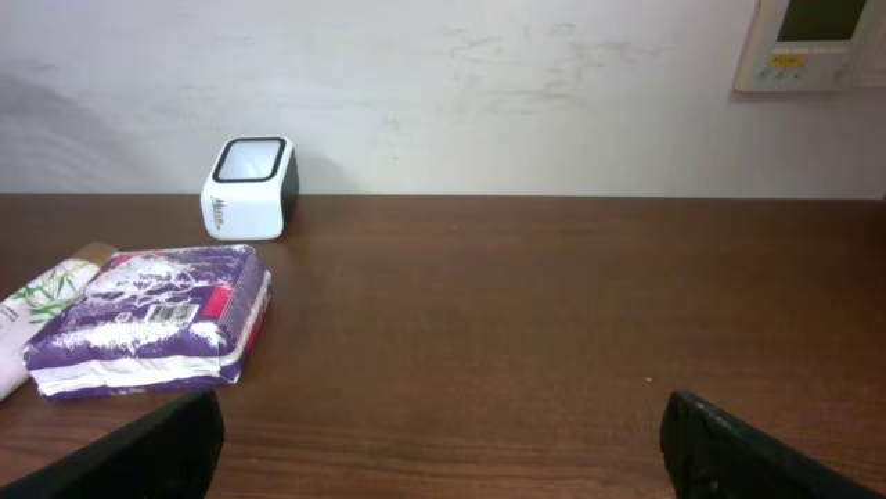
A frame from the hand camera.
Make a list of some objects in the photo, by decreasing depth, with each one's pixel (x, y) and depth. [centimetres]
white wall thermostat: [792, 45], 50.6 cm
white wall thermostat: [251, 191], 49.6 cm
purple plastic package: [186, 318], 30.6 cm

